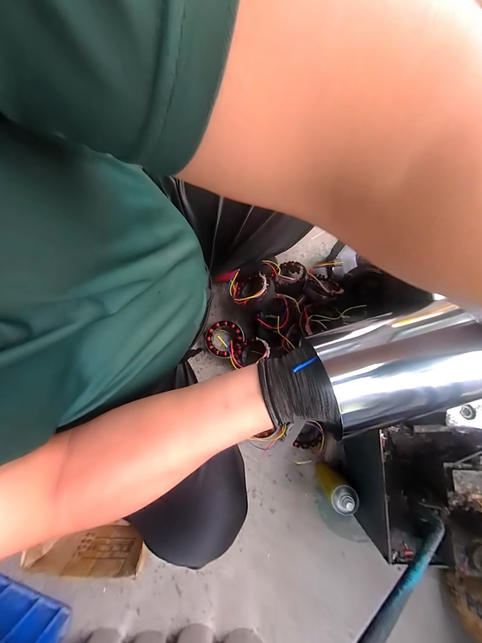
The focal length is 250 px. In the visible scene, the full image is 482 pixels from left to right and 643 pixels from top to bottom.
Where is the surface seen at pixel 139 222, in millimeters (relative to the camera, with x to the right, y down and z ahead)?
(-90, -88, 221)

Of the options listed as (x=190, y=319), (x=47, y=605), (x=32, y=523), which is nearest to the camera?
(x=32, y=523)

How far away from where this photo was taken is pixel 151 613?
678 mm

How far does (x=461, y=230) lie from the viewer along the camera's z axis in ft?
0.376

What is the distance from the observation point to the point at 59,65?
0.216 ft

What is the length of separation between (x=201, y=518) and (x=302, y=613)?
72.2 centimetres

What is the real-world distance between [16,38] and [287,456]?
2.780ft

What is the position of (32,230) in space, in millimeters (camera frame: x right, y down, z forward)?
(-108, -47, 128)

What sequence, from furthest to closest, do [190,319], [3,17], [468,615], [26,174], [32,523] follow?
[468,615] > [190,319] > [32,523] > [26,174] > [3,17]

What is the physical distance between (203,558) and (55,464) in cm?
20.7

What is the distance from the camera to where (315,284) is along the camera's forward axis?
0.711 meters

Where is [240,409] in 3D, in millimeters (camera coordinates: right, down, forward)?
(0, 93, 260)

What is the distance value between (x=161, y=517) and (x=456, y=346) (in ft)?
1.257

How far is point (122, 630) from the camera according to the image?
668 millimetres

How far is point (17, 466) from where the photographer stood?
0.215 metres

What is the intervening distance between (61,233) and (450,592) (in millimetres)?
1111

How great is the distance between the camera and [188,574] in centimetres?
69.9

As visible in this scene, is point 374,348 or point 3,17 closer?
point 3,17

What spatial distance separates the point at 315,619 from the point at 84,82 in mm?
1086

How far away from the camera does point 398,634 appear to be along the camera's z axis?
652 mm

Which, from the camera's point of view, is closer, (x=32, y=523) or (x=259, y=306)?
(x=32, y=523)

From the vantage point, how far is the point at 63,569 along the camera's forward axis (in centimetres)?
58.4

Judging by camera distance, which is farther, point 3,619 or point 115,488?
point 3,619
